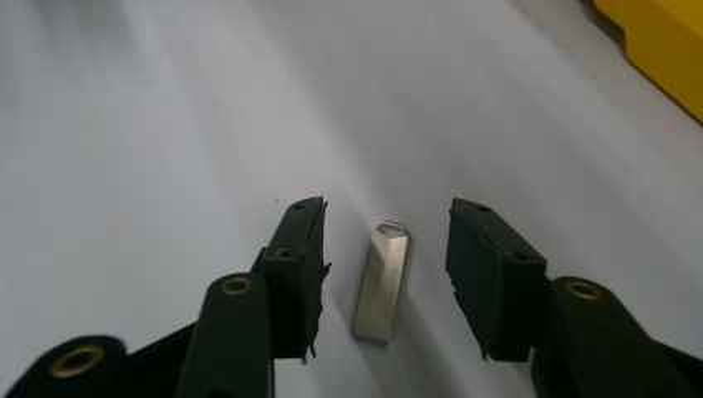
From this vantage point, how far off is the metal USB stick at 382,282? around 4.6 in
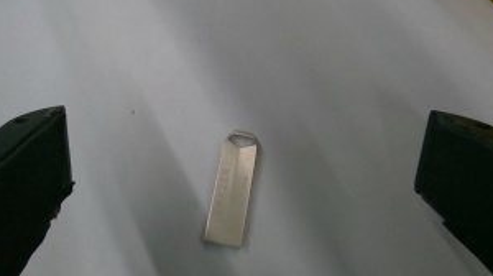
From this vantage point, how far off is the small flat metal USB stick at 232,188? around 4.9 in
